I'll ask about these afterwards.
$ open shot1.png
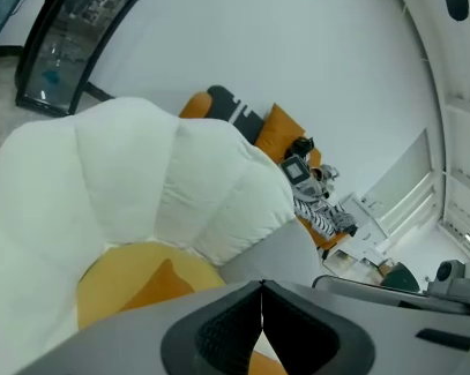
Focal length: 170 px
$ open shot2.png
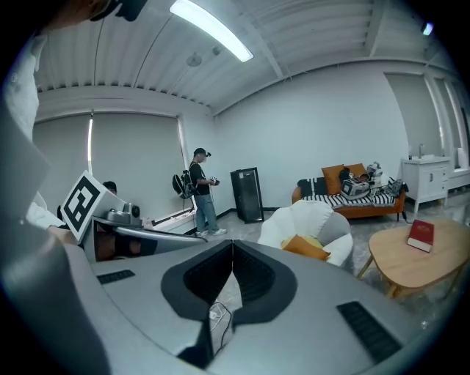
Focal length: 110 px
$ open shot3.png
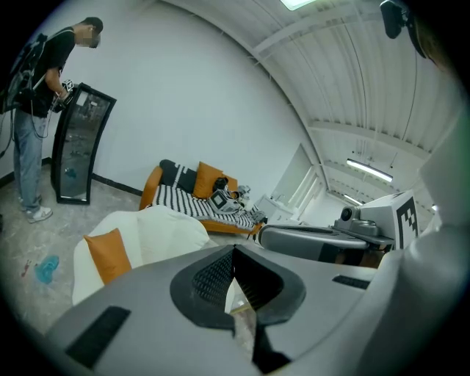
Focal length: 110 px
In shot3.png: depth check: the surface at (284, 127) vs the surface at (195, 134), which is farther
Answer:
the surface at (284, 127)
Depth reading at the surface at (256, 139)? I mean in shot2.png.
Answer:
approx. 2.35 m
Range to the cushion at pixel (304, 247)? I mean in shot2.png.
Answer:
approx. 0.73 m
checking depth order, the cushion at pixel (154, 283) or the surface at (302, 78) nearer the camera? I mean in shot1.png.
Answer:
the cushion at pixel (154, 283)
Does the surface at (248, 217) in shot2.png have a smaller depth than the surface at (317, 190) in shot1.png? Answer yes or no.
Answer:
no
